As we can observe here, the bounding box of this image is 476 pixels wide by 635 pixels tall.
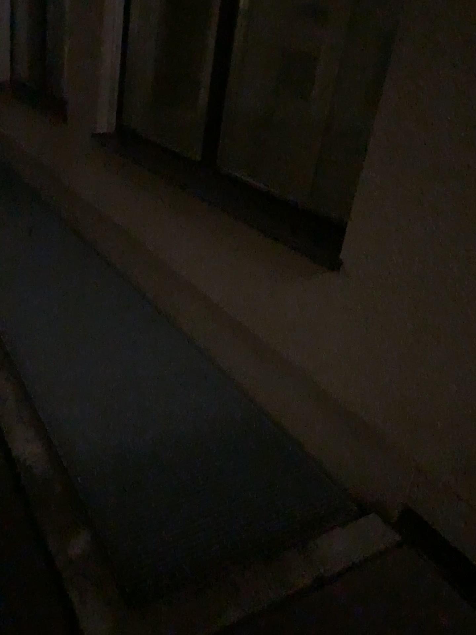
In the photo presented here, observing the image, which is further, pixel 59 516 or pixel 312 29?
pixel 312 29

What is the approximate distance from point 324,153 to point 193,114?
146 cm

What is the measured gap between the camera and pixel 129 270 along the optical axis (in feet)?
11.8

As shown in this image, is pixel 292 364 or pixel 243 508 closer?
pixel 243 508

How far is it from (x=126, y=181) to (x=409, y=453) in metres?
2.54

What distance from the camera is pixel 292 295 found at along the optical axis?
7.37ft

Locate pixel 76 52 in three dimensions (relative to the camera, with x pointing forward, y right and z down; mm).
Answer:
(4035, -1222, -1971)

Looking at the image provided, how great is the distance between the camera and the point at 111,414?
2.24 meters

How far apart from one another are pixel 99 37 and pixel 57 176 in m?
1.41

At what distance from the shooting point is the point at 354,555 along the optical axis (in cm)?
176

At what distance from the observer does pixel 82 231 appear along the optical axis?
4258 millimetres

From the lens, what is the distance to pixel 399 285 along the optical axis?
1785mm

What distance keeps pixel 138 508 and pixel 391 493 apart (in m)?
0.90

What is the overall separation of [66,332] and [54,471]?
1061 mm

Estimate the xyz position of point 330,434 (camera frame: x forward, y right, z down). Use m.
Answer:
(2.14, 0.38, 0.50)

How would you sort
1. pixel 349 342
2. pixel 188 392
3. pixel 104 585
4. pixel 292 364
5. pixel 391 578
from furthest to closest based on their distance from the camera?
pixel 188 392 → pixel 292 364 → pixel 349 342 → pixel 391 578 → pixel 104 585

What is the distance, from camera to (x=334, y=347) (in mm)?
2074

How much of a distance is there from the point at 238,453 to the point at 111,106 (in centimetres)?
278

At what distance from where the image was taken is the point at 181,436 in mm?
2184

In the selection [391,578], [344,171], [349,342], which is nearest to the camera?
[391,578]

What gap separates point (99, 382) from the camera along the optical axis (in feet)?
8.00

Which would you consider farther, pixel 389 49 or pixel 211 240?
pixel 211 240

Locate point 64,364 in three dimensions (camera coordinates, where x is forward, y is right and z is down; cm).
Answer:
(252, -82, 26)
